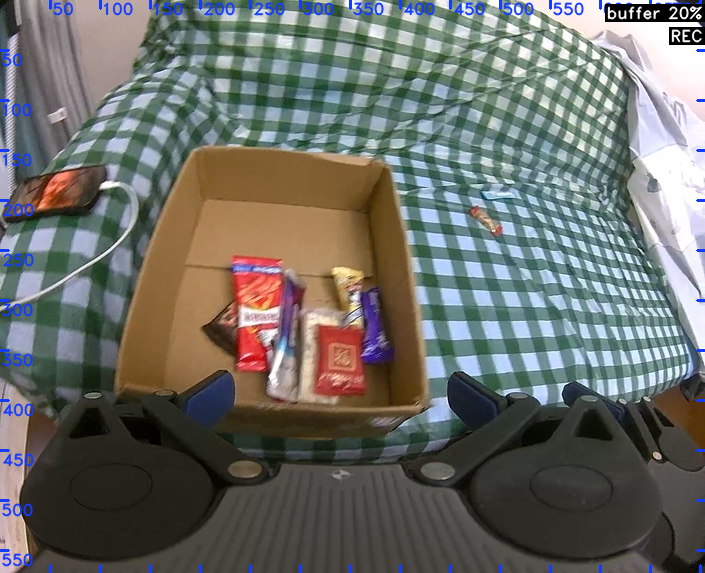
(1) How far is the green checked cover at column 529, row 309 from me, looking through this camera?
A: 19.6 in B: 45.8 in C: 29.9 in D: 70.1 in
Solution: A
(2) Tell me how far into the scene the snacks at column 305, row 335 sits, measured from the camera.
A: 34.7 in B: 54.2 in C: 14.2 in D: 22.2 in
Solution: C
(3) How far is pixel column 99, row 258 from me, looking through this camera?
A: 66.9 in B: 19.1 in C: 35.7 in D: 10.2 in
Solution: D
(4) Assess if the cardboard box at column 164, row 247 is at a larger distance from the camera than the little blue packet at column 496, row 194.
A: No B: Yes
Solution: A
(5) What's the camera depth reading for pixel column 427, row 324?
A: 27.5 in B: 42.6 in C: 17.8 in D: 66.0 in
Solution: C
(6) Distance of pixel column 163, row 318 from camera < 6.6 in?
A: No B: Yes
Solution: A
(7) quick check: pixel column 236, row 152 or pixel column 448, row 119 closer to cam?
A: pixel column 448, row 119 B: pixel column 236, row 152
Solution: B
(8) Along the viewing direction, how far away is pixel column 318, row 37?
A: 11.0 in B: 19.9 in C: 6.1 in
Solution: B
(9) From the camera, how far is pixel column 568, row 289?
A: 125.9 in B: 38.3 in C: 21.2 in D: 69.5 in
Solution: C
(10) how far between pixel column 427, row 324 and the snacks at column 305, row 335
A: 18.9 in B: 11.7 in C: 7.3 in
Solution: C
